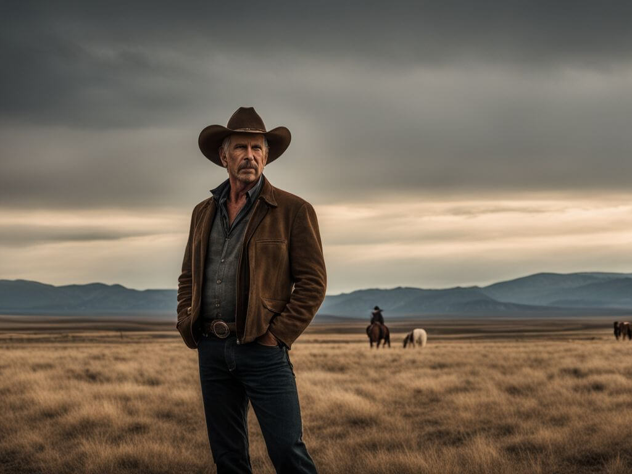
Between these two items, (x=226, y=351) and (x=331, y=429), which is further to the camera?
(x=331, y=429)

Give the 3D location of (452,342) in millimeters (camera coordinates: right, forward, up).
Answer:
(9870, 50184, -7632)

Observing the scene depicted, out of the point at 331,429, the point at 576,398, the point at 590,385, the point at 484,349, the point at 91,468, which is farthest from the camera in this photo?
the point at 484,349

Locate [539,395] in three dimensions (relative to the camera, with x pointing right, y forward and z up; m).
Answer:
(4.17, 12.90, -2.96)

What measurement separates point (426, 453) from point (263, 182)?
4908mm

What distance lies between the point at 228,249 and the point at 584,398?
10.3 meters

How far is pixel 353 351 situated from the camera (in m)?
28.2

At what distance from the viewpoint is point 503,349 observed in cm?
3126

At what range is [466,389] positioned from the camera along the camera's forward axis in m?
14.2

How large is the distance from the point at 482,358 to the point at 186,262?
2008cm

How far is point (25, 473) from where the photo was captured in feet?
24.5

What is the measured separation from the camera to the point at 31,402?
11.9 meters

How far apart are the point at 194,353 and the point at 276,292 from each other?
23.7m

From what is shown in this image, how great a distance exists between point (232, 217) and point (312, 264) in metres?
0.59

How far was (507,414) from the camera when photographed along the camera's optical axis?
10820 millimetres

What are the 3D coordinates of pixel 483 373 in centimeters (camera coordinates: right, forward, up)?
(415, 1711, -338)

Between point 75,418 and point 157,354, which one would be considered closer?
point 75,418

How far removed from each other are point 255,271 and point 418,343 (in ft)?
116

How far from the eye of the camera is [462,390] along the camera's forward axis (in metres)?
14.1

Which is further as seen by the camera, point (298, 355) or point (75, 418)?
point (298, 355)

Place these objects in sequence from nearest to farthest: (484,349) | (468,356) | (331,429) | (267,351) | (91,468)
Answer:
1. (267,351)
2. (91,468)
3. (331,429)
4. (468,356)
5. (484,349)

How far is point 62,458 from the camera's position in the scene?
8013 mm

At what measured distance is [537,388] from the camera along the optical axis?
13.9 meters
